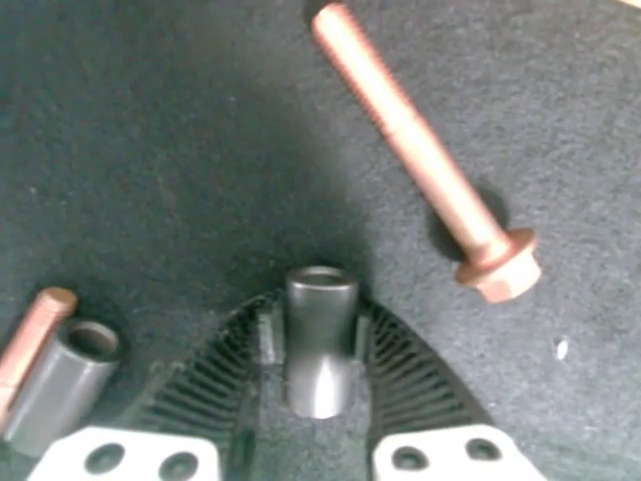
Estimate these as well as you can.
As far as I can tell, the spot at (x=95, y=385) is 12.4 centimetres from the camera.
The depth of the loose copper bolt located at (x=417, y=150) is 10.6 centimetres.
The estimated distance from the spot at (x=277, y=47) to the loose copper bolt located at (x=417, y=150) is 4.1 centimetres.
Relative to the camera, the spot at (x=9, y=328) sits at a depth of 13.3 centimetres.
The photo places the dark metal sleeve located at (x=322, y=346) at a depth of 11.5 centimetres.
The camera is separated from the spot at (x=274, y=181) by 11.8 centimetres.
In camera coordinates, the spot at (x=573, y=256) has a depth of 11.8 centimetres.
